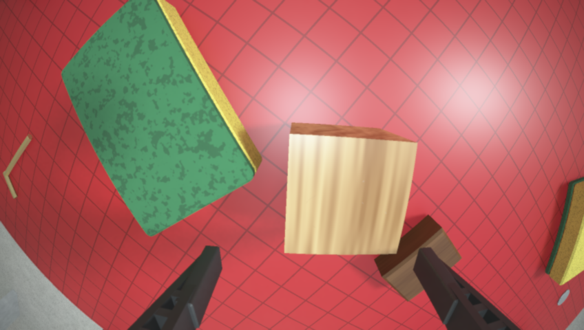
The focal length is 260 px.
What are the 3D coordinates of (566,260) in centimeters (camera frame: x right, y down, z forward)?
(23.0, 8.0, 12.2)

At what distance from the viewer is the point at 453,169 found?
0.126m

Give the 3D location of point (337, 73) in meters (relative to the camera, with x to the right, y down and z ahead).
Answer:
(0.021, -0.043, 0.115)

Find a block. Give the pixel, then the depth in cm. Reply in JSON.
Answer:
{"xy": [407, 254], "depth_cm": 12.1}

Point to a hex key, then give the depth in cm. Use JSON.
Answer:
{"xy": [13, 163], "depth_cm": 12.5}

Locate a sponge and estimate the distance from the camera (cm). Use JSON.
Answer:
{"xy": [158, 115], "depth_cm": 9.1}

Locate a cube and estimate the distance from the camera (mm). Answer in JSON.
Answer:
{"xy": [346, 189], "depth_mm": 84}

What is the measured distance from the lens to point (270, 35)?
111 mm

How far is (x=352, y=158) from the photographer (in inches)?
3.22

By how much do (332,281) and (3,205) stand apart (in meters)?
0.302

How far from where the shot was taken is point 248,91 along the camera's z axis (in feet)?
0.387

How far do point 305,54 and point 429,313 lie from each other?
0.620ft

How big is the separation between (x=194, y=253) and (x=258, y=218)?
0.046 m

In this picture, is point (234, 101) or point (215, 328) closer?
point (234, 101)

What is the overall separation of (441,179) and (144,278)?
0.640 ft

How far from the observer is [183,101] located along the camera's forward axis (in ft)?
0.295

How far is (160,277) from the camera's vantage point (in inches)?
5.75

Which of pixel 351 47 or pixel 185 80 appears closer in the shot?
pixel 185 80

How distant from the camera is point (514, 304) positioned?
0.513 feet

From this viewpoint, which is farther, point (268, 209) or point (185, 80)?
point (268, 209)

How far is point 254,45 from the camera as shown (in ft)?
0.369
